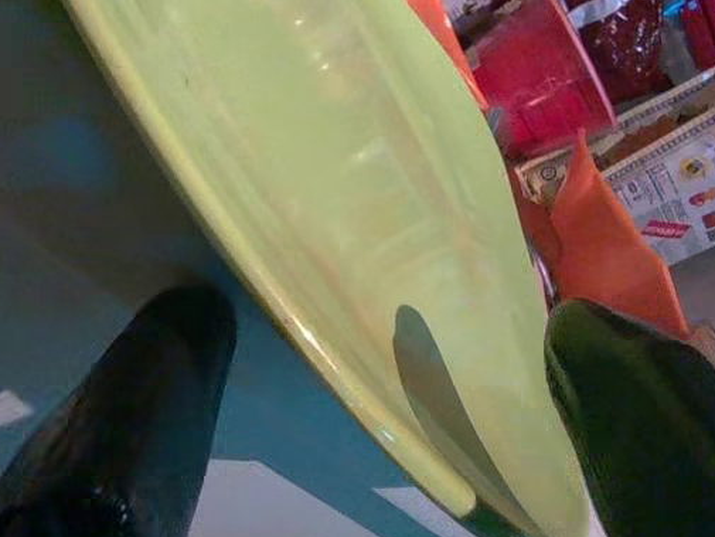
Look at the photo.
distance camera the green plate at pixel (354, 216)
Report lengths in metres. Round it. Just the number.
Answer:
0.14
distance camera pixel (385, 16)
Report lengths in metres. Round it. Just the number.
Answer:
0.20
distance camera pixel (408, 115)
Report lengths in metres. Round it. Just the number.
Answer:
0.19
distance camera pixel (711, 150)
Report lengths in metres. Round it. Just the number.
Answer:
0.45
